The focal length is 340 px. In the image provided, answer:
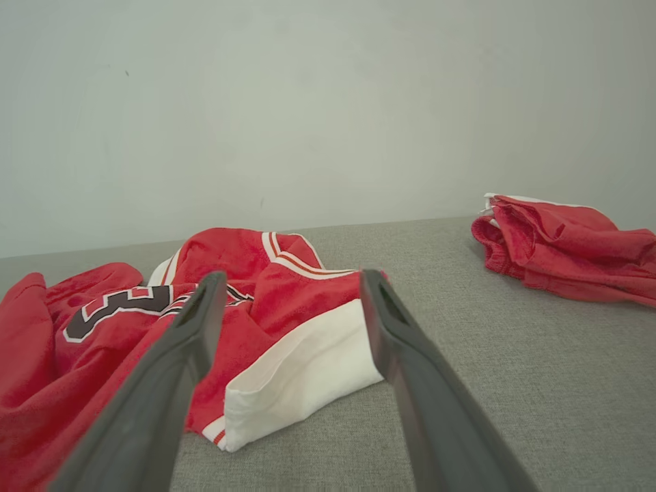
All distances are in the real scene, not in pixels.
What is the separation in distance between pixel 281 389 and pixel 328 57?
1.681ft

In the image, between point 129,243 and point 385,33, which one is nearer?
point 385,33

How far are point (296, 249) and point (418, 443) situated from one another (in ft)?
0.865

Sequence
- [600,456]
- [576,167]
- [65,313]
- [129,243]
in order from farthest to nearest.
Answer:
[129,243] > [576,167] > [65,313] > [600,456]

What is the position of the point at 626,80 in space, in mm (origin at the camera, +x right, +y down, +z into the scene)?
(458, -253, 543)

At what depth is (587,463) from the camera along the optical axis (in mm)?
173

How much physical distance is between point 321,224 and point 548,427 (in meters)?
0.496

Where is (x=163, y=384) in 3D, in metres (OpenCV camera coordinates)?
(-0.035, 0.029, 0.066)

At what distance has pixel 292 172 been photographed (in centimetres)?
60.7

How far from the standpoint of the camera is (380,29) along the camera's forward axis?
52.4 cm

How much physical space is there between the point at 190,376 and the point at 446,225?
42.1 centimetres

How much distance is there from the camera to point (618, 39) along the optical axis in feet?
1.714

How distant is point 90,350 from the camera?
202 mm

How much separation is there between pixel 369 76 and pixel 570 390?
1.632ft

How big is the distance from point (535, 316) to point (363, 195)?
393mm

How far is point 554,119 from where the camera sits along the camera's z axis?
1.858 ft

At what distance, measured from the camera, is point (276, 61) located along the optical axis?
541 millimetres

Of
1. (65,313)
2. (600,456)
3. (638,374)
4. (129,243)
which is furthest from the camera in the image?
(129,243)

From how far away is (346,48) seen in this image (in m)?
0.534

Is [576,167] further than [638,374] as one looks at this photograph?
Yes

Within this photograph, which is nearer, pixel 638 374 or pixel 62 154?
pixel 638 374

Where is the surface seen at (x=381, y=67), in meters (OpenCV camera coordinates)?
(0.081, -0.276, 0.543)

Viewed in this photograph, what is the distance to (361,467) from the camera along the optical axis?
176mm
